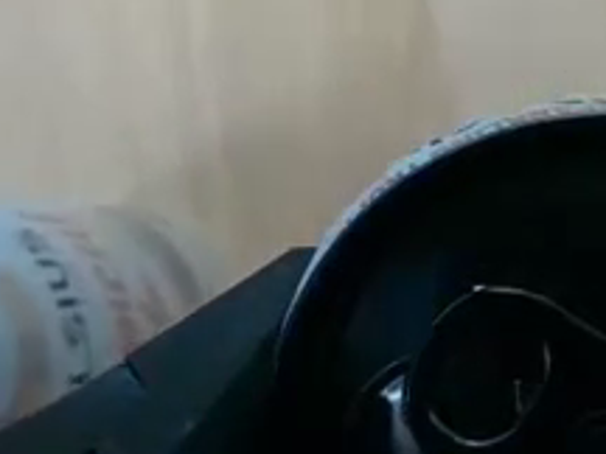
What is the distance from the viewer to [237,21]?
24.7 centimetres

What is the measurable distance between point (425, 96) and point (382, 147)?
0.68 inches

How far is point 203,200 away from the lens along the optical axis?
0.25 metres

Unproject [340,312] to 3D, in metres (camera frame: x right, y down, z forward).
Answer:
(0.004, 0.007, 0.080)

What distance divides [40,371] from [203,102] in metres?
0.12

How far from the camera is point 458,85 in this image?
0.24 metres

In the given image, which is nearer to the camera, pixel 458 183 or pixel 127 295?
pixel 458 183

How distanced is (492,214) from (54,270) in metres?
0.10

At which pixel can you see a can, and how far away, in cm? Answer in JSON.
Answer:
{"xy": [562, 357], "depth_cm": 7.3}

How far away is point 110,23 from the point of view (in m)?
0.25

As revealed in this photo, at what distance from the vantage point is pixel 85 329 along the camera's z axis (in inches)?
6.15

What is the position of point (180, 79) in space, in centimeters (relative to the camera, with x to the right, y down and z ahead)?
(-3.1, -4.0, 25.0)

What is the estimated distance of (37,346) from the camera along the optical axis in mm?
139

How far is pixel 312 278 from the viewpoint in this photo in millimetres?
80

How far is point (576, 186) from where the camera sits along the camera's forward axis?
74 millimetres

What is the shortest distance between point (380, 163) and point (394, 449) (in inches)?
6.50

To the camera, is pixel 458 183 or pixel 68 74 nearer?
pixel 458 183

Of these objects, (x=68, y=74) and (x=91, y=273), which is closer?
(x=91, y=273)
